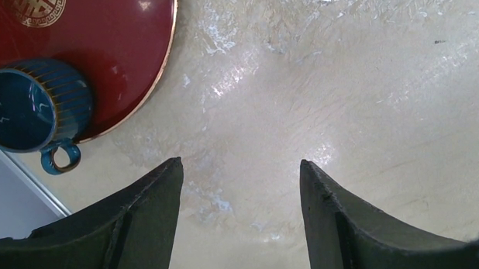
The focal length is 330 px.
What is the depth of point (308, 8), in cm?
29.3
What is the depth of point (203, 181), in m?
0.356
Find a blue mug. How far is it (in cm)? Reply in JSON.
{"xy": [30, 100], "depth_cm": 32.7}
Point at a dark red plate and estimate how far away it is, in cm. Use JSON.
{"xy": [78, 9], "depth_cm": 31.1}
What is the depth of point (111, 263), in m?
0.074
